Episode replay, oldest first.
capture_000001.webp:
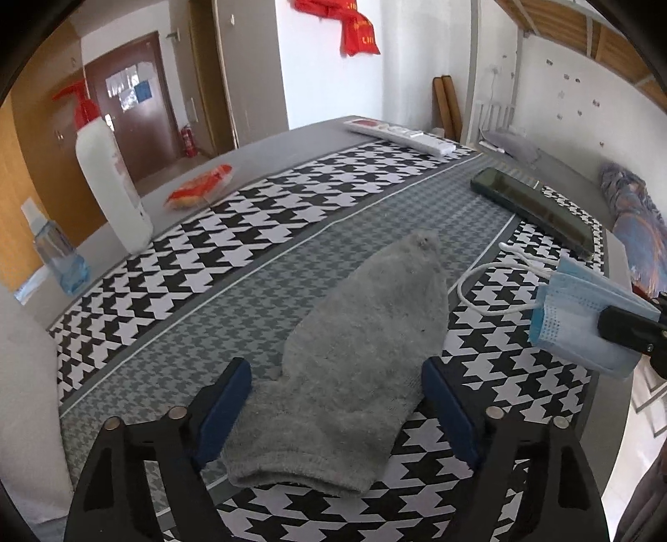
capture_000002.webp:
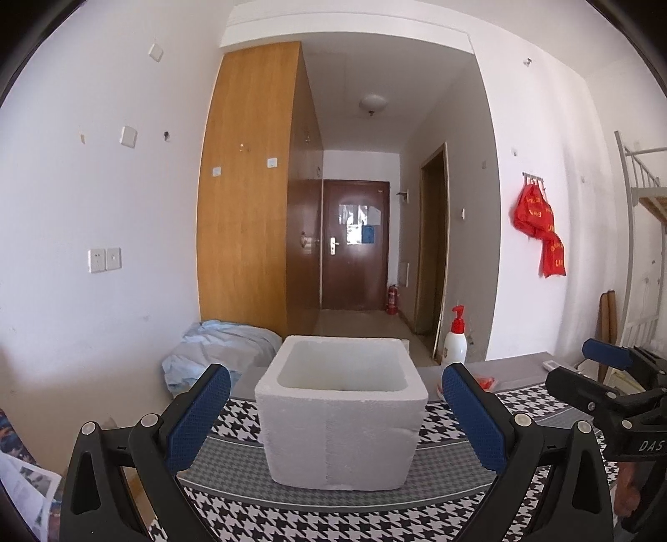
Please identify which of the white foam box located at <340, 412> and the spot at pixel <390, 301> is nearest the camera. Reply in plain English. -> The white foam box located at <340, 412> is nearer.
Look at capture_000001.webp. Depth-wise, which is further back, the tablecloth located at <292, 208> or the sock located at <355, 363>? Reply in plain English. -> That would be the tablecloth.
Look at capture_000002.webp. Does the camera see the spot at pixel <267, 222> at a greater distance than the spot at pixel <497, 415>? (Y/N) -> Y
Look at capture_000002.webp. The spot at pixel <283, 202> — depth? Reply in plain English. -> It's about 1.355 metres away.
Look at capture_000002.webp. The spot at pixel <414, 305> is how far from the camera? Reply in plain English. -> Approximately 3.004 metres.
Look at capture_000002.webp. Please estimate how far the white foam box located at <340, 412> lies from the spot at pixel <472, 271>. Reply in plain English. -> About 1.704 metres apart.
